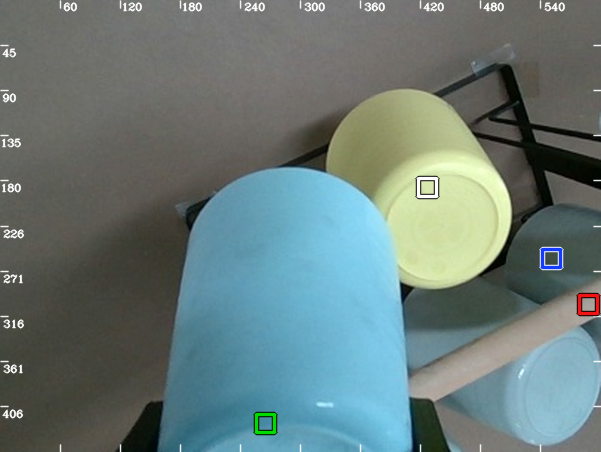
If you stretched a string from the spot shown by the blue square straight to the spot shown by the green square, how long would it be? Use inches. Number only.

8.6

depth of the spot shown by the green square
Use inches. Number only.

4.6

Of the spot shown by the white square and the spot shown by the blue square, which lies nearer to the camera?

spot shown by the white square

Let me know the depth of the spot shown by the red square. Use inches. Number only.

8.8

